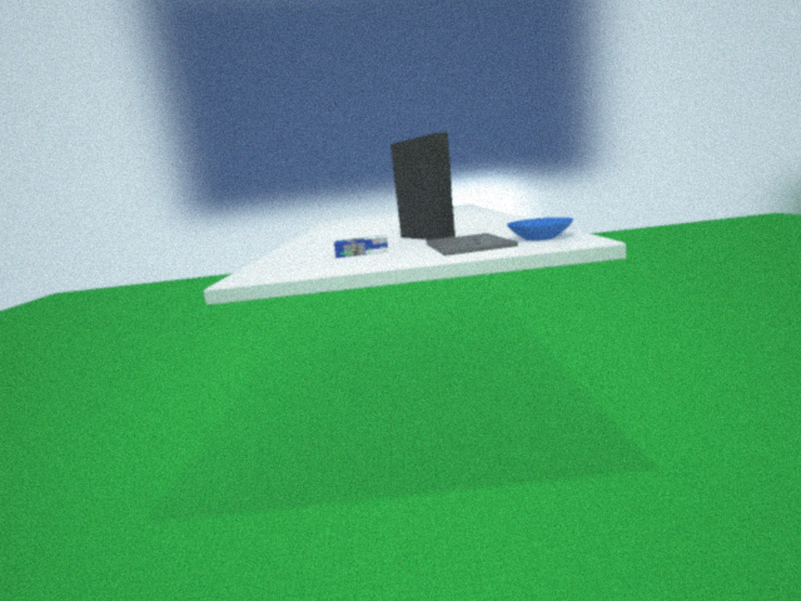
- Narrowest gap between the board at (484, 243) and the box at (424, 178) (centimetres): 1.6
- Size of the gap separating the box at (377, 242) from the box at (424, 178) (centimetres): 13.5
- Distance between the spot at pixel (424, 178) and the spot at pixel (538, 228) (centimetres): 33.4
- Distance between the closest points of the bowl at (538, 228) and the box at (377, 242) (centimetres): 26.8
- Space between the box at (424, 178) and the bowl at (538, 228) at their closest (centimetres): 14.8
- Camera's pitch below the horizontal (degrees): 15
